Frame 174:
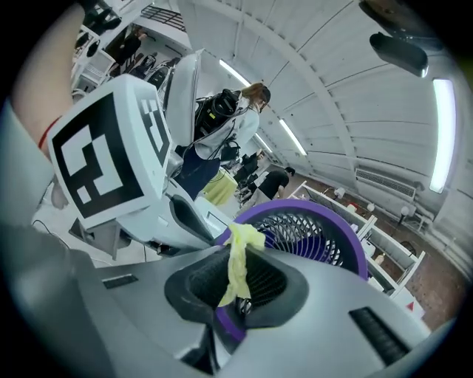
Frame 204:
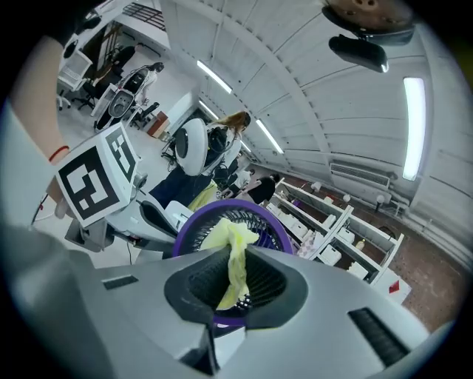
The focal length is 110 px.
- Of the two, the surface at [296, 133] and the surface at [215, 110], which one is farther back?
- The surface at [215, 110]
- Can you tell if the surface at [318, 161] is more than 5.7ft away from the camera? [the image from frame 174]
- Yes
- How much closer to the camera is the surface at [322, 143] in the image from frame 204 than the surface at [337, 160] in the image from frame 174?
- 1.2ft
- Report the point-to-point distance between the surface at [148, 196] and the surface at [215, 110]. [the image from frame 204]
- 18.3ft
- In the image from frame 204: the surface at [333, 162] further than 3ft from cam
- Yes
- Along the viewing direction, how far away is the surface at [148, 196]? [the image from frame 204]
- 0.5ft
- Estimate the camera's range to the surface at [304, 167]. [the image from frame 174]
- 14.1ft
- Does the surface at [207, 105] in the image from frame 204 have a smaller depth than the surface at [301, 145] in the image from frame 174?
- No
